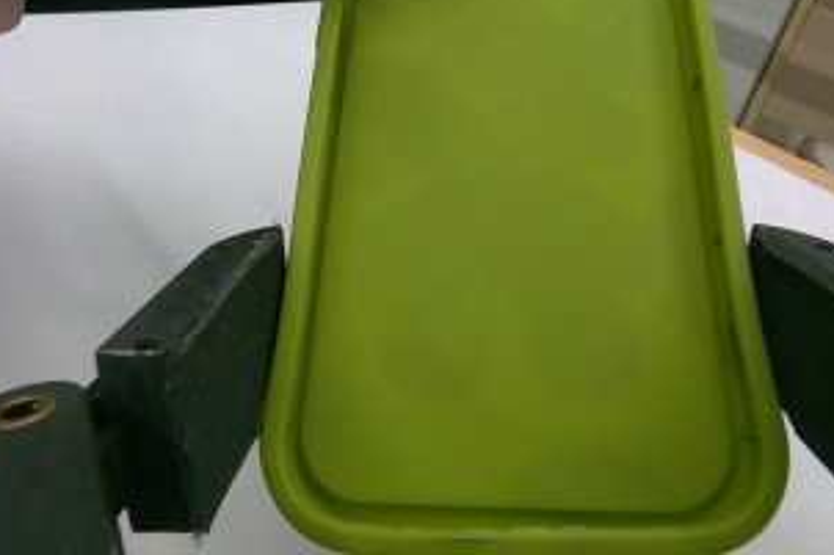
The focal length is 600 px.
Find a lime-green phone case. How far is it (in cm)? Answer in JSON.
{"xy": [523, 401], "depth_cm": 8.7}
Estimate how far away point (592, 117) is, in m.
0.105
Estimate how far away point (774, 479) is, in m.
0.080
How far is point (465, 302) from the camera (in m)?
0.092
